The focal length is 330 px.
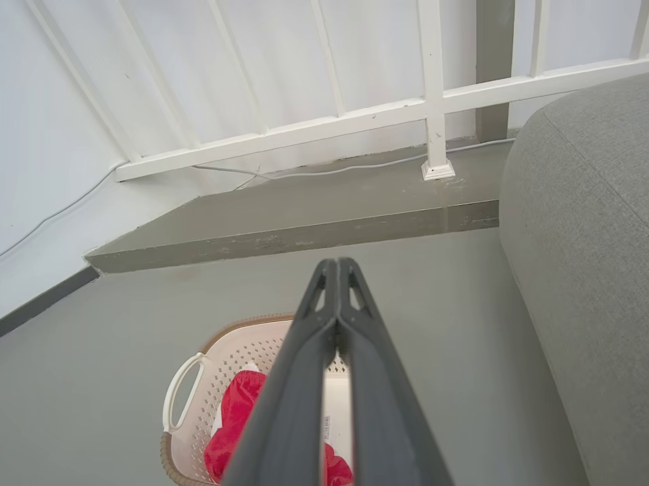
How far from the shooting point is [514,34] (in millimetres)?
767

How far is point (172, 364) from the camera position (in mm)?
662

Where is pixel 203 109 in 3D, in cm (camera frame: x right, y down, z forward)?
(-37.3, -41.4, 101.3)

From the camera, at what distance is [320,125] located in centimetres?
75.9

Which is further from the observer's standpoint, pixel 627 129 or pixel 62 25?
pixel 62 25

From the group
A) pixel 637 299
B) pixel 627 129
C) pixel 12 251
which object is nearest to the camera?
pixel 637 299

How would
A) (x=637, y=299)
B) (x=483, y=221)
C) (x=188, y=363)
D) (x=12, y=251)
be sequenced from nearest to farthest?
(x=637, y=299)
(x=188, y=363)
(x=483, y=221)
(x=12, y=251)

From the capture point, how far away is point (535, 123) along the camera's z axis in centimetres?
41.7

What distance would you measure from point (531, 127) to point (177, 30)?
0.926m

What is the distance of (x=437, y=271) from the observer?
0.667 meters

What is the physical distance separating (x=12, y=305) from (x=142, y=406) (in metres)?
0.633

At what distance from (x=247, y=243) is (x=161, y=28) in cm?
63.2

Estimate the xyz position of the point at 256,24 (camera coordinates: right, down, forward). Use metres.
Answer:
(-0.180, -0.581, 0.866)

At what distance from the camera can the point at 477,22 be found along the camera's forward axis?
75.4cm

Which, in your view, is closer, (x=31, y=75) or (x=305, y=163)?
(x=31, y=75)

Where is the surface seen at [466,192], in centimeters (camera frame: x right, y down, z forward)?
(31.4, -11.2, 72.8)

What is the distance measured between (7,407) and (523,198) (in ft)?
3.507

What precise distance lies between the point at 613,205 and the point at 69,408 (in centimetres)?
91.9

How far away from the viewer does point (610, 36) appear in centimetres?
70.7

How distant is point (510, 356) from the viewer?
1.634ft

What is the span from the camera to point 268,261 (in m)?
0.837

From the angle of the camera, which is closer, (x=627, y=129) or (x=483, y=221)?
(x=627, y=129)

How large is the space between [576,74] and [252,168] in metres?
0.871
